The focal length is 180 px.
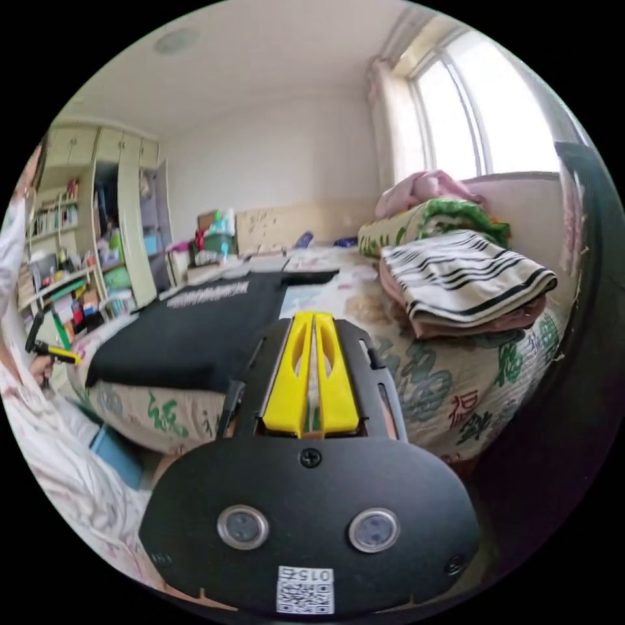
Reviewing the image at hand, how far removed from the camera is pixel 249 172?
2.71m

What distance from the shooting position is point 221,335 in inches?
20.36

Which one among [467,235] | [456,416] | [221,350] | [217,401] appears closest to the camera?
[456,416]

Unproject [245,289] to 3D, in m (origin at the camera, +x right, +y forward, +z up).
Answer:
(-0.358, 0.926, 0.149)

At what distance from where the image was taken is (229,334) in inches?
20.41

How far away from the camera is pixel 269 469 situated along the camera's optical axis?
4.2 centimetres

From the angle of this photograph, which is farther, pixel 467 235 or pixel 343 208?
pixel 343 208

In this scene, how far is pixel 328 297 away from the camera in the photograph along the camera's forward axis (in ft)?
2.41

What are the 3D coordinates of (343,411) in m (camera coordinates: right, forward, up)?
(0.011, 0.062, -0.035)

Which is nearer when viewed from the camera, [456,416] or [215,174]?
[456,416]

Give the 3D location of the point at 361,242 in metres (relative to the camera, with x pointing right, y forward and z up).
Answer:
(0.543, 1.912, 0.836)

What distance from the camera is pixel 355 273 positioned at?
3.499 feet

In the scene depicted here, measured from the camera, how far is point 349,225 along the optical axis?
3194 millimetres

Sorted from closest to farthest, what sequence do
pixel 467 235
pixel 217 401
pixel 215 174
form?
pixel 217 401
pixel 467 235
pixel 215 174

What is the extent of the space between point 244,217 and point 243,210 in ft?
0.48

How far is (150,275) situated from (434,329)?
180.61 inches

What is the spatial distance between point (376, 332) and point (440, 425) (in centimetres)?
28.5

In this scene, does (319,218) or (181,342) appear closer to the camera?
(181,342)

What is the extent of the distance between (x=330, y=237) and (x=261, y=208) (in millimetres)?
1428

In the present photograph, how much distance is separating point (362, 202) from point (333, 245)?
1.03 m

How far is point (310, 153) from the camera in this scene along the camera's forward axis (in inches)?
102.56

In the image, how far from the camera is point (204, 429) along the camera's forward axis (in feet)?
1.16

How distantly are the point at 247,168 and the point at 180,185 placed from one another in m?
1.55
